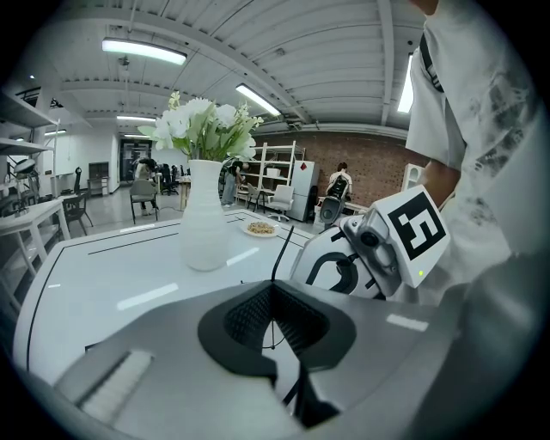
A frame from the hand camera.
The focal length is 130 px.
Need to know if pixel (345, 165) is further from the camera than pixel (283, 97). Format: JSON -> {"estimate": true}
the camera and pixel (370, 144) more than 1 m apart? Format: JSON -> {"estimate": true}
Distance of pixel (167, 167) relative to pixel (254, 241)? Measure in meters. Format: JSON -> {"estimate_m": 5.26}
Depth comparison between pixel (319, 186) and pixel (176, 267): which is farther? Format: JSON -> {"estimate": "pixel (319, 186)"}
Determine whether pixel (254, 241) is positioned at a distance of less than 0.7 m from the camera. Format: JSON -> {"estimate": true}
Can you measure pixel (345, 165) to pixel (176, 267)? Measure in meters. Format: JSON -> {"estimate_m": 3.70}
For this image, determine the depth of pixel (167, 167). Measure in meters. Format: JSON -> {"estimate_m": 3.71}
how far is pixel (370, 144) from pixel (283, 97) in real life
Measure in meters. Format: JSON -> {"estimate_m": 2.41}
